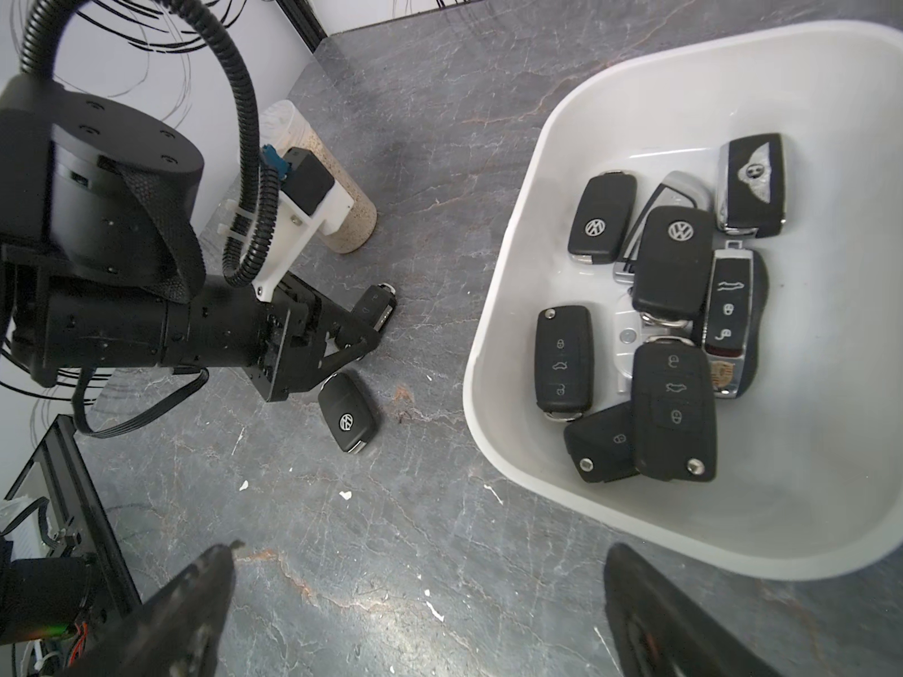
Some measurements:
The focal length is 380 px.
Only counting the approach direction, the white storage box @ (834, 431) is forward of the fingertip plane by 7.8 centimetres.
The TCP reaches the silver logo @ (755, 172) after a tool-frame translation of 19.0 centimetres right, 6.9 centimetres up and 17.0 centimetres forward.
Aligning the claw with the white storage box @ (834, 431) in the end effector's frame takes 19.2 centimetres right and 2.7 centimetres down.
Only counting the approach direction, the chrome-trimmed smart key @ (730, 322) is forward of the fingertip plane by 11.6 centimetres.
